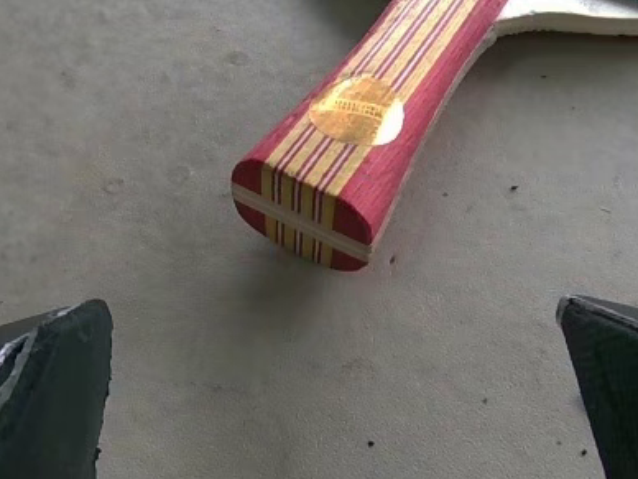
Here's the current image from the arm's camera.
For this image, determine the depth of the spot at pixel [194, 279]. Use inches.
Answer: 5.5 in
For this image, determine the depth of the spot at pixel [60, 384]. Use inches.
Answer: 2.9 in
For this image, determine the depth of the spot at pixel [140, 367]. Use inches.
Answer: 5.1 in
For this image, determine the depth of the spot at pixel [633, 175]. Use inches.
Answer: 6.1 in
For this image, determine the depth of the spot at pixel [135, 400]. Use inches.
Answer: 4.9 in
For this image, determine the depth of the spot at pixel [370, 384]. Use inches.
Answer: 5.0 in
